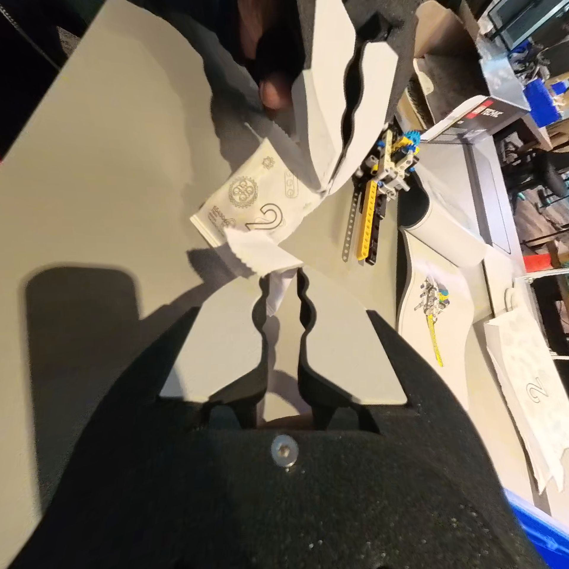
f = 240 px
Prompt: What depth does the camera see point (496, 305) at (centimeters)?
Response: Its depth is about 38.6 centimeters.

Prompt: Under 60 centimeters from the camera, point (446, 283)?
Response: yes

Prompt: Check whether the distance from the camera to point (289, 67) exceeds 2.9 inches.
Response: yes

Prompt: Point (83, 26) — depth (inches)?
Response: The camera is 6.9 inches from point (83, 26).

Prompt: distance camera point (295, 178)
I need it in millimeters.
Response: That's 144 millimeters.

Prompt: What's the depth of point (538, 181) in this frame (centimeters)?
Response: I'd say 290.8 centimeters.

